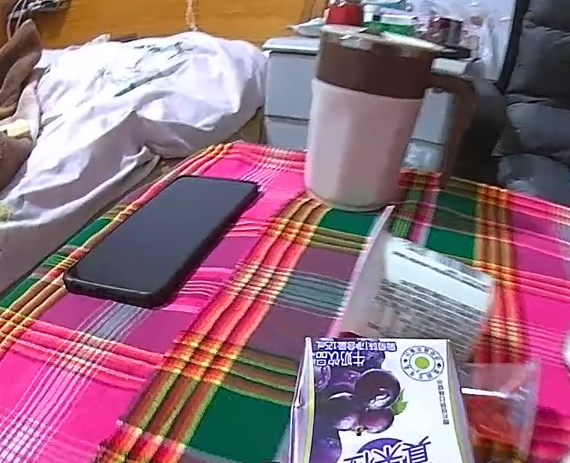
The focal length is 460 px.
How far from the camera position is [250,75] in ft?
3.178

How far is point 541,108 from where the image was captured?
0.731m

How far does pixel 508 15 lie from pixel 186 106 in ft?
2.619

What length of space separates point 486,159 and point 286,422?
559 mm

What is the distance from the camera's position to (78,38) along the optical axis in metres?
1.570

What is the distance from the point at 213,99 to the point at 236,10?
0.561 m

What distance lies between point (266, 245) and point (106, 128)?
1.760ft

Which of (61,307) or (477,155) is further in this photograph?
(477,155)

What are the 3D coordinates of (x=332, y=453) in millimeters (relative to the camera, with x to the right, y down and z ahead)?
(11, 58, 111)

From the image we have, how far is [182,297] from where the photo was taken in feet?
0.841

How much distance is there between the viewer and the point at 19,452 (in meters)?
0.161

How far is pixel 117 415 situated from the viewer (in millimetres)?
181

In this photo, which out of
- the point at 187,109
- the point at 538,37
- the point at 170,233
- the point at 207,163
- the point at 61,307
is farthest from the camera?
the point at 187,109

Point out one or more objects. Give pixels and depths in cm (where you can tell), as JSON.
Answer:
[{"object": "small clear cup", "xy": [501, 398]}, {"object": "tipped white tub", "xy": [422, 293], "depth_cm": 18.8}, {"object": "black phone", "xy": [164, 240], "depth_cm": 30.3}, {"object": "pink jug", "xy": [366, 120], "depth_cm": 32.1}, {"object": "purple milk carton", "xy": [385, 450], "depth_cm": 11.0}]

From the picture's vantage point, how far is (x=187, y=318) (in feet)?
0.782

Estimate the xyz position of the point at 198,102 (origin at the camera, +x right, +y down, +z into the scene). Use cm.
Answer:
(-17.6, -26.0, 88.5)

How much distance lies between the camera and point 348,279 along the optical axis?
0.894 feet

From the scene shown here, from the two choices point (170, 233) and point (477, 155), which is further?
point (477, 155)
